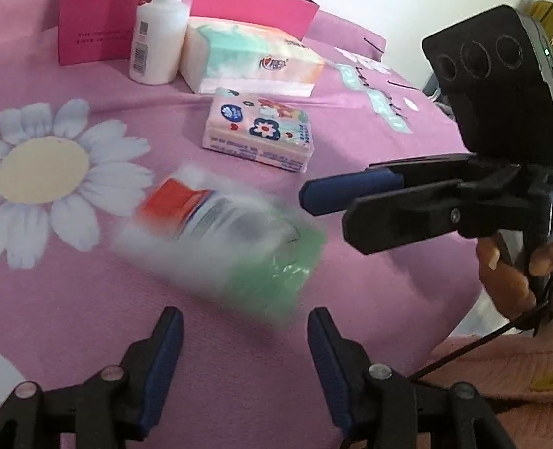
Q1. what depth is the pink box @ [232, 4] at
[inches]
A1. approximately 9.7 inches

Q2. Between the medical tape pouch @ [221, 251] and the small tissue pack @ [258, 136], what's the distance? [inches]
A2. approximately 3.5 inches

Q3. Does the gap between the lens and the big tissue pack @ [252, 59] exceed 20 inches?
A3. no

